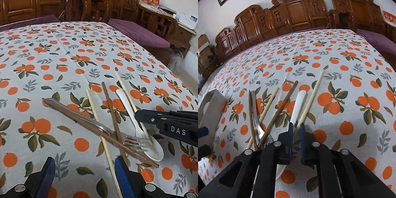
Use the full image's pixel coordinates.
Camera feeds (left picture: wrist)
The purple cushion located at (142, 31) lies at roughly 1060 mm from the camera.
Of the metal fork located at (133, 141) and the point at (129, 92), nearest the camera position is the metal fork located at (133, 141).
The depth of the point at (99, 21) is 852 mm.
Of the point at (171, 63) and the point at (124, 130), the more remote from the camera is the point at (171, 63).
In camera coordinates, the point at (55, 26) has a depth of 530 mm.
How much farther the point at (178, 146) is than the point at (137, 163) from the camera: 35 mm.
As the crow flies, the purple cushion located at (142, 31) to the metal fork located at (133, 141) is 1097 mm.
